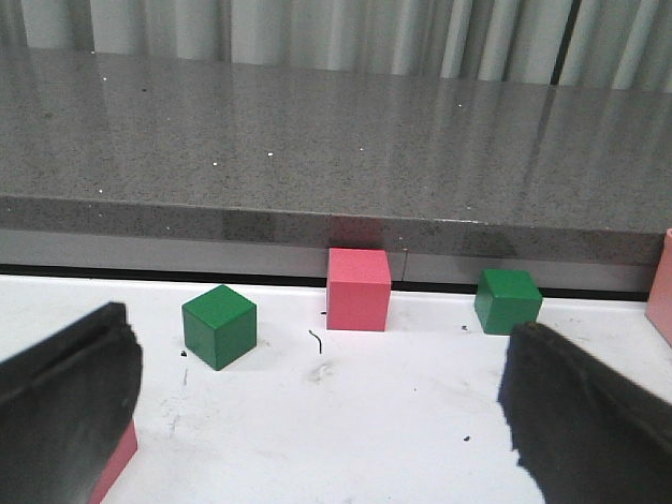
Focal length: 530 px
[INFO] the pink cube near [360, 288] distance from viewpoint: 50.3 centimetres
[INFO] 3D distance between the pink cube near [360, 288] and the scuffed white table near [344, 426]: 12.8 centimetres
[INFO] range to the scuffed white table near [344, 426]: 43.3 centimetres
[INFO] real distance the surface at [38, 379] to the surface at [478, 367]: 47.3 centimetres
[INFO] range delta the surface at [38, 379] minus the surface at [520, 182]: -56.9 centimetres
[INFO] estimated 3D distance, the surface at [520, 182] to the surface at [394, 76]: 50.2 centimetres
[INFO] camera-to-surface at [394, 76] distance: 105.2 centimetres
